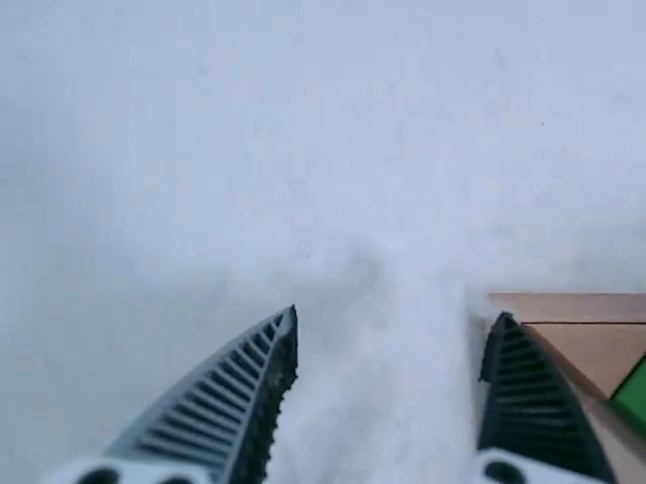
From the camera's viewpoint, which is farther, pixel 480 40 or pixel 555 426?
pixel 480 40

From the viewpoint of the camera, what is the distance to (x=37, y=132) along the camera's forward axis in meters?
0.161

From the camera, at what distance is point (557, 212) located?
0.155 meters

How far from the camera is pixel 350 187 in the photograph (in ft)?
0.509

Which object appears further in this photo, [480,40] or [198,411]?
[480,40]

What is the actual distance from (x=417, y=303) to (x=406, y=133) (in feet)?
0.191

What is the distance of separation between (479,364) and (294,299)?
0.203ft

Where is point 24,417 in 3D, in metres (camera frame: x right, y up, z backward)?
(-0.089, -0.056, -0.142)

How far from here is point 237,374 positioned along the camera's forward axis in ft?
0.323

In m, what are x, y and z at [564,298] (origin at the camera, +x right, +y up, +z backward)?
(0.080, -0.020, -0.146)

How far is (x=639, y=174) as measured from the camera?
6.23 inches

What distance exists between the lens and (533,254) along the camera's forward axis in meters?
0.153

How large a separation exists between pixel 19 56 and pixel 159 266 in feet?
0.315

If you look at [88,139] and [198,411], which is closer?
[198,411]

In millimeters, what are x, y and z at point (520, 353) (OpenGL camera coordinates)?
(51, -29, -114)

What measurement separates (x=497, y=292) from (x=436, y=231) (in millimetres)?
28

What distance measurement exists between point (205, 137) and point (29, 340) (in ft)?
0.283

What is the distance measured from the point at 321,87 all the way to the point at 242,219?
2.16 inches

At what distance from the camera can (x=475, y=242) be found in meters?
0.153

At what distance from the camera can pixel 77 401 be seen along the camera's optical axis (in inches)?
5.61

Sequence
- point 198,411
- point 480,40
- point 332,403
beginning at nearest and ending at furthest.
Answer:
point 198,411
point 332,403
point 480,40

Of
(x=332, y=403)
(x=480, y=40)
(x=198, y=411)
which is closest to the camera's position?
(x=198, y=411)

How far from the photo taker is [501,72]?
16.4cm
